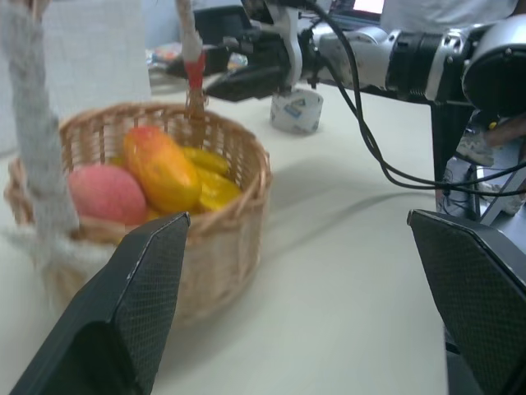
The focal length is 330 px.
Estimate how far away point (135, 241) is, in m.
0.07
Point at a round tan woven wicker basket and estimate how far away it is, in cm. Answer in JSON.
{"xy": [222, 254], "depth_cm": 20.6}
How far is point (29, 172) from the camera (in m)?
0.15
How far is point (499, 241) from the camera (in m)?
0.07
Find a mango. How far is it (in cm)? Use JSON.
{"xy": [167, 176], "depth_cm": 27.2}
